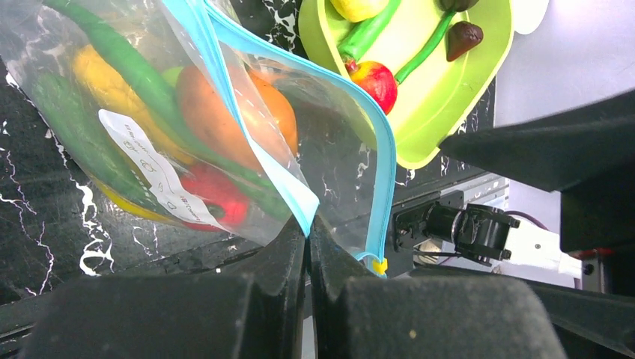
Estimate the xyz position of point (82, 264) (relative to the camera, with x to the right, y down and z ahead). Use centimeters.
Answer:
(-21.2, 7.6, 29.6)

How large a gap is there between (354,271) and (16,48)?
12.53 inches

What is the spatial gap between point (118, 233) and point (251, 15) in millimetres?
266

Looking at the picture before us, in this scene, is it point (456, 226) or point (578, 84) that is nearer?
point (456, 226)

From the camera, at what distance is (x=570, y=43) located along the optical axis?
597mm

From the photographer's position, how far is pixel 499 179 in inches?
28.81

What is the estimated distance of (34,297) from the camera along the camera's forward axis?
0.920 ft

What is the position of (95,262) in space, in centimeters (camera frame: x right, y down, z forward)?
(-20.4, 7.5, 30.2)

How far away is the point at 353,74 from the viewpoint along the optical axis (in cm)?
38.6

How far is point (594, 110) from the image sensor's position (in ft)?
0.489

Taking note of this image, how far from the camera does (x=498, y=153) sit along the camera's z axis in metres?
0.178

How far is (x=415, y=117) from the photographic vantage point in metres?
0.510

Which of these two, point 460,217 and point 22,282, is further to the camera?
point 460,217

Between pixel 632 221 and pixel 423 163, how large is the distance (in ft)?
0.953

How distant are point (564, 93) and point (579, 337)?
66.0 cm

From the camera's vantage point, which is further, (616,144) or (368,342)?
(616,144)

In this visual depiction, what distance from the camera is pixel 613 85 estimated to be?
56.2 centimetres
